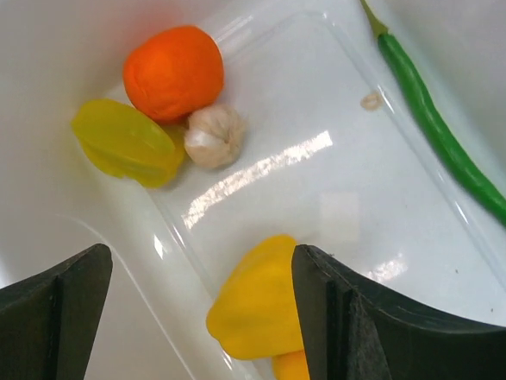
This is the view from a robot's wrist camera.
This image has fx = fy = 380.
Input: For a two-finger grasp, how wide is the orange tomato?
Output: 70 mm
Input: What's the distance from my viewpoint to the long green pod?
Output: 265 mm
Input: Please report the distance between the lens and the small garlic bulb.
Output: 267 mm
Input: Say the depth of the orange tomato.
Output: 246 mm
